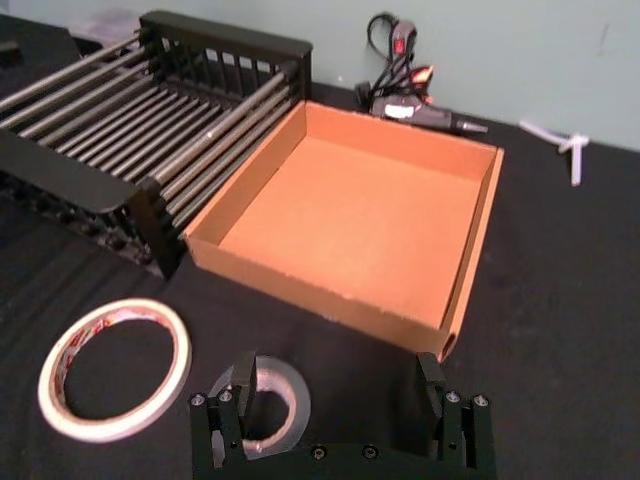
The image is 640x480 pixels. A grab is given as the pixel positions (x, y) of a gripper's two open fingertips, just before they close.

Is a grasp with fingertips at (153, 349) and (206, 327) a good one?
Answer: Yes

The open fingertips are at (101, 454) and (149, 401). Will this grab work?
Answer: No

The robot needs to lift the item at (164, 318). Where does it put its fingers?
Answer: [[35, 439], [88, 394]]

